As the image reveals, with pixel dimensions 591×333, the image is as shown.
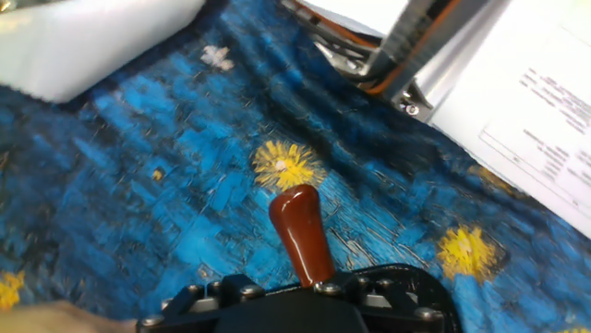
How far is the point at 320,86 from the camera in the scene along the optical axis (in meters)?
0.359

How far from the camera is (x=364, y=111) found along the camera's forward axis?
359mm

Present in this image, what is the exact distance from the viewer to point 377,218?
0.357 metres

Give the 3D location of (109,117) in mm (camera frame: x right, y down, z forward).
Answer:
(-162, -39, 359)

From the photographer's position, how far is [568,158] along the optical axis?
1.201 ft

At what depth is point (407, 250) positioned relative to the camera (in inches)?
14.06

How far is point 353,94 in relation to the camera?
35.3cm

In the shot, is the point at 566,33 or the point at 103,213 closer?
the point at 103,213

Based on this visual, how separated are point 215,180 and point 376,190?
0.450ft

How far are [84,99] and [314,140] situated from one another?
200 mm

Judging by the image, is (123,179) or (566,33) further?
(566,33)

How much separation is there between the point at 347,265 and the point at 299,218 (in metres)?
0.075

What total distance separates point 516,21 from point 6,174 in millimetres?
466

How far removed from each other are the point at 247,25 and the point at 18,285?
0.288 m

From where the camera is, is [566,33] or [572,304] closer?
[572,304]

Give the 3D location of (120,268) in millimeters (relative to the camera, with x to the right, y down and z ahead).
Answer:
(-147, 88, 346)

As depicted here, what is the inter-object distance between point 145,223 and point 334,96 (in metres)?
0.192

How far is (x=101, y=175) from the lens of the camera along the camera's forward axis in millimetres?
353

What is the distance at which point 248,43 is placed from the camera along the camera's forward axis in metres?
0.363

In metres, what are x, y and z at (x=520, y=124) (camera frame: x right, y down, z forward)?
(0.194, -0.033, 0.368)

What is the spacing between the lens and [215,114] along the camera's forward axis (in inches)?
14.19
